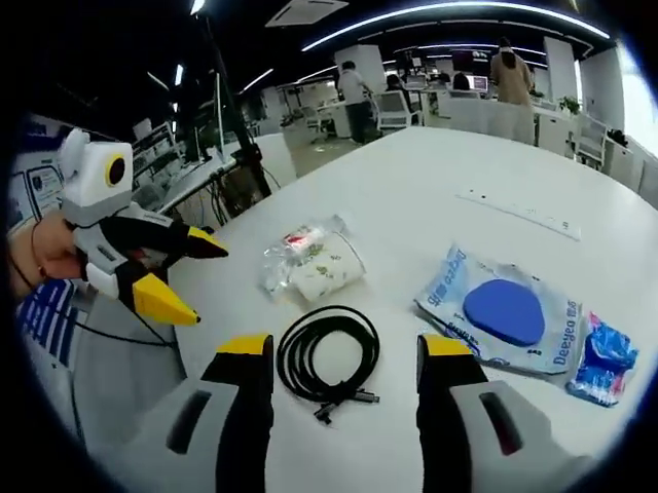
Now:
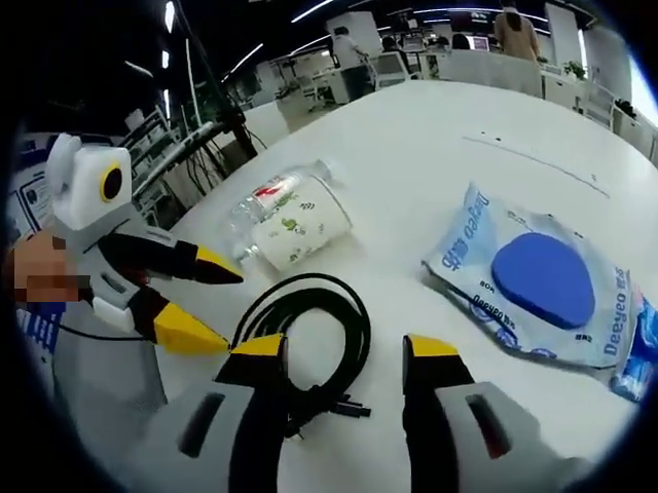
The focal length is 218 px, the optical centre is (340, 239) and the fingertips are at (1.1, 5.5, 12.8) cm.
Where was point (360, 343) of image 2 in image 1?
[372, 354]
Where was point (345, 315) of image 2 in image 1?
[361, 336]
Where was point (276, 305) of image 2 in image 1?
[307, 328]
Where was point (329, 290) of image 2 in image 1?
[349, 317]
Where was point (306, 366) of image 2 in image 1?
[332, 370]
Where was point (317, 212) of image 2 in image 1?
[342, 262]
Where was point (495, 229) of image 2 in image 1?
[468, 277]
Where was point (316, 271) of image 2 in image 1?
[338, 304]
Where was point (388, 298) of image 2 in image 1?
[389, 324]
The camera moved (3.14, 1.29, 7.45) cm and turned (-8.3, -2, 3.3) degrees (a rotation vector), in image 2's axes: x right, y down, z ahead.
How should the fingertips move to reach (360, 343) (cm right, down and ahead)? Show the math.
Same point in image 1: (372, 354)
Lens distortion: too large to triangulate
Estimated depth ≈ 13.6 cm
Right of the camera ≈ 1.4 cm
Down from the camera ≈ 7.1 cm
From the fingertips = (right, down, depth) - fingertips = (1.4, 7.1, 13.6) - (1.1, 5.5, 12.8) = (0.3, 1.6, 0.8) cm
Between the fingers? maybe
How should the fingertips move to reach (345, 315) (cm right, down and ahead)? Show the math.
Same point in image 1: (361, 336)
Lens distortion: small
Corrected for the turn = (361, 336) rotated by (8.3, 2, -3.3) degrees = (372, 299)
Disparity in x = 372 - 345 = 27 px
Pixels from centre = 372 - 340 = 32 px
Depth = (focal length · move right - pixels from centre · move ahead) / disparity = (218 · 3.14 - 32 · 7.45) / 27 = (684.52 - 238.4) / 27 = 446.12 / 27 = 16.5 cm
Right of the camera ≈ 0.4 cm
Down from the camera ≈ 6.1 cm
From the fingertips = (right, down, depth) - fingertips = (0.4, 6.1, 16.5) - (1.1, 5.5, 12.8) = (-0.7, 0.6, 3.7) cm
Between the fingers? no
